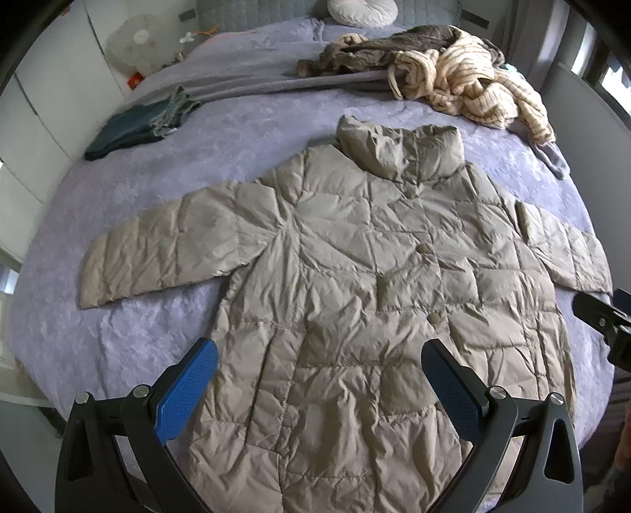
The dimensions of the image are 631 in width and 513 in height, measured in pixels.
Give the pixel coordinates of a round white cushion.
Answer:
(362,10)

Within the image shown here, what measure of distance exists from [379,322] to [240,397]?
0.169m

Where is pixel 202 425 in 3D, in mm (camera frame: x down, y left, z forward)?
(168, 122, 206)

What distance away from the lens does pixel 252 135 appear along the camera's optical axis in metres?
0.436

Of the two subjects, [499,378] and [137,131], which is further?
[137,131]

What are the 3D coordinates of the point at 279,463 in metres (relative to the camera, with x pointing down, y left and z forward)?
(0.199, 0.036, 0.192)

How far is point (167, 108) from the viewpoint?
0.476 m

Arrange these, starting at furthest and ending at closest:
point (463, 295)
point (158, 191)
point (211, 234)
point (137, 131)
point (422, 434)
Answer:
point (137, 131)
point (158, 191)
point (211, 234)
point (463, 295)
point (422, 434)

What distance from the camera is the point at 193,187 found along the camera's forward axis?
378mm

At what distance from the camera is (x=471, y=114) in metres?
0.460

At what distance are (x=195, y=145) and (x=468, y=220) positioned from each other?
0.541 meters

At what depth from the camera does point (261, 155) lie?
16.03 inches

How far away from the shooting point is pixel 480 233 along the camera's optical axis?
0.995 feet

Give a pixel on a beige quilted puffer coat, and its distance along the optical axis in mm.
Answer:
[354, 283], 280 mm

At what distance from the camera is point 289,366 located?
0.241 meters

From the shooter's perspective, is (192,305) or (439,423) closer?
(439,423)

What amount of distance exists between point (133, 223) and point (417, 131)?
53.2cm

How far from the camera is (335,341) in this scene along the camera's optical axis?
0.802 ft

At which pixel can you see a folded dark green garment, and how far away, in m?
(138, 126), 0.456 m

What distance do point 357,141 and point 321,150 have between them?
60mm
